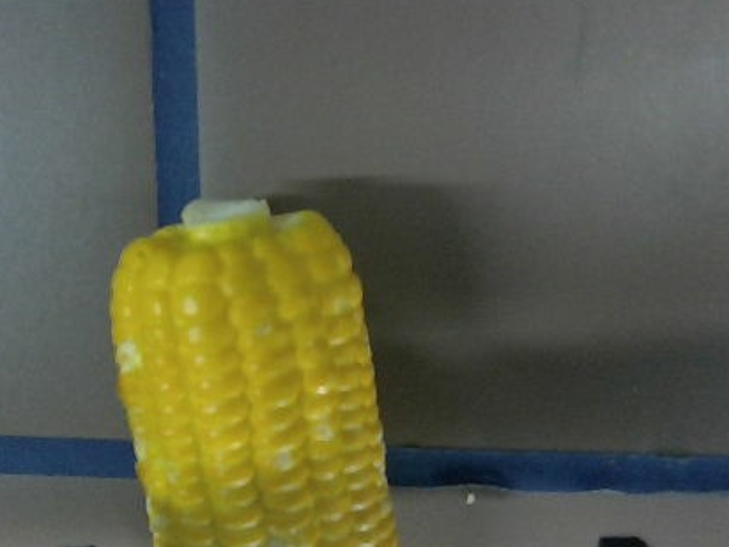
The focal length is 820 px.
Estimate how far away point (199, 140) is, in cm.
18.2
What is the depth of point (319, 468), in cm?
14.4
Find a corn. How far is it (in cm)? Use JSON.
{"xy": [241, 338], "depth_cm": 13.7}
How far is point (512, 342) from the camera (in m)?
0.185
